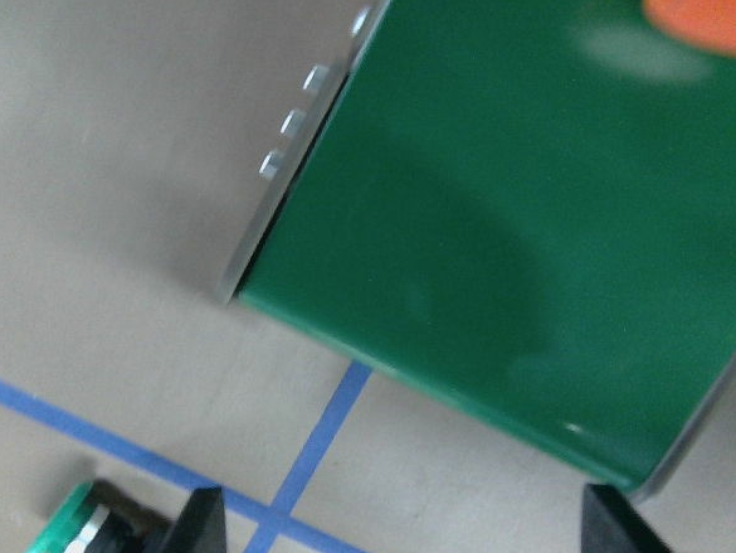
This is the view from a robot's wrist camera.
Input: Answer this for the image: the spot at pixel (155, 95) closer to the camera than the spot at pixel (633, 416)?
Output: no
Input: What depth does the camera see the spot at pixel (729, 179) at? Use centimeters. Tell me briefly.
Output: Somewhere near 18 centimeters.
Input: What's the camera's distance to the spot at pixel (663, 258)? Use centimeters. Tell me briefly.
Output: Depth: 18 centimeters.
Input: Of the spot at pixel (540, 165) and the spot at pixel (130, 276), is the latter farther from the camera?
Output: yes
Input: How far off is the spot at pixel (346, 149) from whoever took this picture? Use centimeters. Tell me briefly.
Output: About 17 centimeters.
